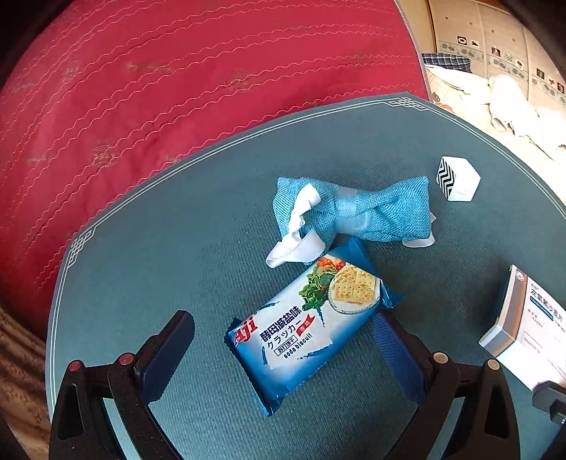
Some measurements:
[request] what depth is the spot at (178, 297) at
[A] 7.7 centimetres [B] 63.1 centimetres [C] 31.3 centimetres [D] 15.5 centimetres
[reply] D
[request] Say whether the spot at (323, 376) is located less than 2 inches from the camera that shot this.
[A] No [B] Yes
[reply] A
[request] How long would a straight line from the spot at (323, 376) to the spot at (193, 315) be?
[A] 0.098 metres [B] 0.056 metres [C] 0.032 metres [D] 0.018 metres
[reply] A
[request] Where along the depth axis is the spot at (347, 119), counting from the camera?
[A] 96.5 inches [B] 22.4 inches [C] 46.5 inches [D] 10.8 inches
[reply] D
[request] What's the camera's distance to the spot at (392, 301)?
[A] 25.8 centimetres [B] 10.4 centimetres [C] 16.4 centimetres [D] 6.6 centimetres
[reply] B
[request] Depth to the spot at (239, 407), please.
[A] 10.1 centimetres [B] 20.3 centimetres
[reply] A
